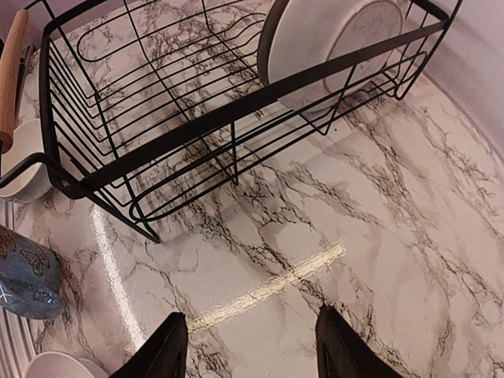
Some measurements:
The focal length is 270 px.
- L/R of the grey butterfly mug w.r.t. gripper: left
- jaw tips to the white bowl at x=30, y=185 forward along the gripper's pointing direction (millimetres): 163
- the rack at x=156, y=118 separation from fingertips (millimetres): 323
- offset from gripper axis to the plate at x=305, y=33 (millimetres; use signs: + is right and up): (48, 114)
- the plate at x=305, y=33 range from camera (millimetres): 201
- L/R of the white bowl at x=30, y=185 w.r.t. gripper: left
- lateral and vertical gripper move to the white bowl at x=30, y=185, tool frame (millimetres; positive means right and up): (-256, -22)
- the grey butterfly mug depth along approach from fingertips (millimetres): 88
